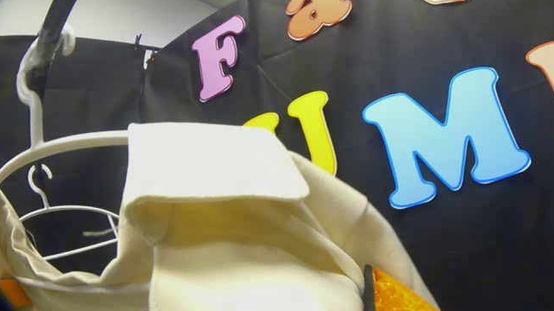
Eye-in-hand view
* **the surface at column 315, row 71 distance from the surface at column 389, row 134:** 292 mm
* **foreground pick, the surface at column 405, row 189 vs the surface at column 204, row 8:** the surface at column 405, row 189
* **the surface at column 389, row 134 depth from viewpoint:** 591 mm
